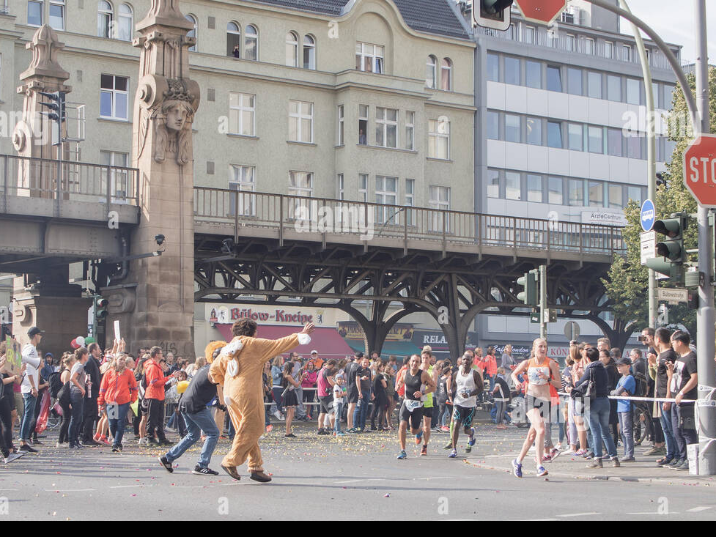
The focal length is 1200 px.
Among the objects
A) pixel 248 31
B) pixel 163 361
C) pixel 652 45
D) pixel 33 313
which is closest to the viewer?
pixel 163 361

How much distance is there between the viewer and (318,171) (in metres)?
53.4

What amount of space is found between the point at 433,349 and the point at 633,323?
740 inches

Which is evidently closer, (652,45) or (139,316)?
(139,316)

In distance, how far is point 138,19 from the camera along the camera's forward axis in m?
49.1

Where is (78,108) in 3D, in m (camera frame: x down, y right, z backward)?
(-6.14, -10.76, -45.79)

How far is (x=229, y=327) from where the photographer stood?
5337 cm

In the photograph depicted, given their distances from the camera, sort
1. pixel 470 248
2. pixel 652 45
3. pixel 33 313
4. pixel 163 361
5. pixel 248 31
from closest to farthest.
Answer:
pixel 163 361 → pixel 33 313 → pixel 470 248 → pixel 248 31 → pixel 652 45

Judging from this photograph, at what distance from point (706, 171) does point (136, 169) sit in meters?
19.0

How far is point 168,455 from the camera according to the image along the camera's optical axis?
14.2 m

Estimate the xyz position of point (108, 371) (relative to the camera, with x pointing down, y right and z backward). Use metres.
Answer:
(1.80, -4.37, -20.95)

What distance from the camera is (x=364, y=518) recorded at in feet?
32.8

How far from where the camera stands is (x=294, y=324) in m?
55.2

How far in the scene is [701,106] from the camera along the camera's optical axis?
15.5 metres

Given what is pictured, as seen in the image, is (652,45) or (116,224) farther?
(652,45)

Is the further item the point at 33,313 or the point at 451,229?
the point at 451,229

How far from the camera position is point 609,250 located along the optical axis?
44.8 m

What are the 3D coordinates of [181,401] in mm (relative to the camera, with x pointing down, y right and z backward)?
(1597, -2115, -14331)

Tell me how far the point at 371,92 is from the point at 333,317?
10.7 meters

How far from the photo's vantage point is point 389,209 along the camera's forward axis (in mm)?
51543

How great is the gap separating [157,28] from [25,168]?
5.67 metres

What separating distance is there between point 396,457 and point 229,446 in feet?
10.8

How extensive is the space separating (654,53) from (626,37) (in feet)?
11.5
